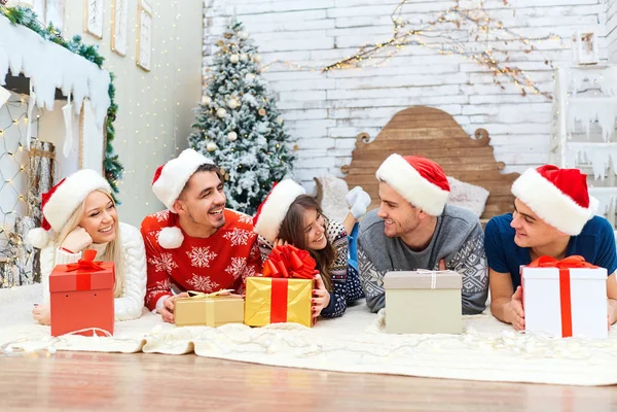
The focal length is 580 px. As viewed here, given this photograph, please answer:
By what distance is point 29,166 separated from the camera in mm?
3811

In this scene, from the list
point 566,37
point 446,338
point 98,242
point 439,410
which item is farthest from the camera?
point 566,37

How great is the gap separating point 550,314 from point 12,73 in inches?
113

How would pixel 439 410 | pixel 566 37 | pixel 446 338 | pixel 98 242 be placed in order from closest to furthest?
pixel 439 410 < pixel 446 338 < pixel 98 242 < pixel 566 37

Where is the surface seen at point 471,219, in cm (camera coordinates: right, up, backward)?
(65, -6, -230)

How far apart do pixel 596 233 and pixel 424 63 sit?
13.0 feet

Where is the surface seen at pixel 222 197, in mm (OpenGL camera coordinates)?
(-369, 38, -2480)

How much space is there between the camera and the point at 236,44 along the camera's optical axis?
5516mm

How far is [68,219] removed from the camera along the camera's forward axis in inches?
87.7

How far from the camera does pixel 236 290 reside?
8.55 ft

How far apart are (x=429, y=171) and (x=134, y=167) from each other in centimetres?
346

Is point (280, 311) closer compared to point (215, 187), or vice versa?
point (280, 311)

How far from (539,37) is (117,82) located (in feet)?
12.9

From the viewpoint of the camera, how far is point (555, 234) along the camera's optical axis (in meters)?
2.04

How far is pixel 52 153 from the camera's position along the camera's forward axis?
3908 mm

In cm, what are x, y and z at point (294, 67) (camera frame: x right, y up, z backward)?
(-15, 145, -604)

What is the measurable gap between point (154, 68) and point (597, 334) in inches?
184

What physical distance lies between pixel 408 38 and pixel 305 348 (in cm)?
474

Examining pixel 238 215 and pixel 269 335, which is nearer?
pixel 269 335

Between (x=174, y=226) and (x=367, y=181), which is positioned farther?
(x=367, y=181)

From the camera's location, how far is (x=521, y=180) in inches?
81.7

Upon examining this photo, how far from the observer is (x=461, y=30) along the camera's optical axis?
223 inches

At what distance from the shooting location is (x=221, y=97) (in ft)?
17.8
